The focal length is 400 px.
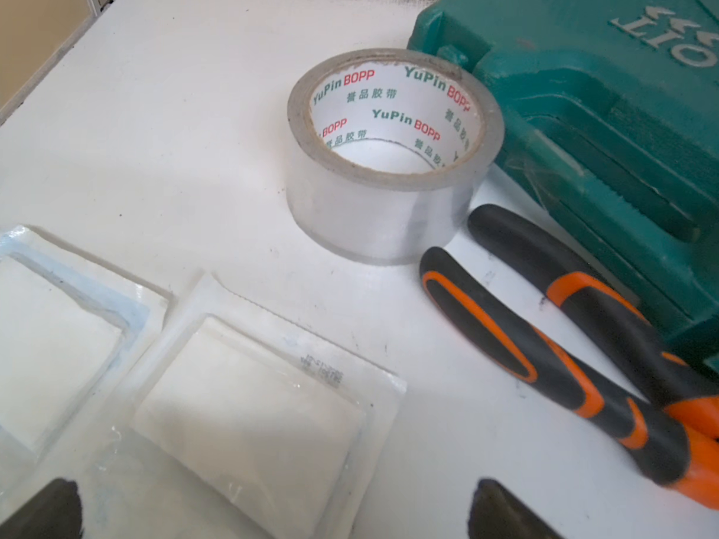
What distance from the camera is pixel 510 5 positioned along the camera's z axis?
229 millimetres

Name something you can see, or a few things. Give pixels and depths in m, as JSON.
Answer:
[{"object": "green case", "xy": [690, 137], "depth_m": 0.188}, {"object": "tape roll", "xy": [391, 156], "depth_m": 0.238}]

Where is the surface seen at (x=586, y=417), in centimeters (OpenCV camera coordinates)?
(7.8, 5.0, 16.2)

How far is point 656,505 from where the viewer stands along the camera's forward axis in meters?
0.16

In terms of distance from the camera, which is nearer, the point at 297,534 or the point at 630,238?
the point at 297,534

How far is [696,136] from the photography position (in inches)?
7.39

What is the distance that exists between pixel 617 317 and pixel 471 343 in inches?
2.06

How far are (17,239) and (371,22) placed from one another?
0.29 m

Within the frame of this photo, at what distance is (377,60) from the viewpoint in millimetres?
207

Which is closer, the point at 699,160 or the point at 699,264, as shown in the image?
the point at 699,264

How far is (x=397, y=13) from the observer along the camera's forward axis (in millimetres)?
332

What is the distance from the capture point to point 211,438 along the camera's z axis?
0.14m

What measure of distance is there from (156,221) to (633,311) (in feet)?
0.69

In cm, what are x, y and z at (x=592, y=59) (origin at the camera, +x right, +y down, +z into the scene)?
(10.3, -9.0, 21.0)

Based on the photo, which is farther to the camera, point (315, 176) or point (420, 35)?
point (420, 35)

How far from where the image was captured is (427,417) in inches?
6.30

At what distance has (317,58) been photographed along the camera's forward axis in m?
0.29

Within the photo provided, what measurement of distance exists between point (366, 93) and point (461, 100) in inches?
1.89
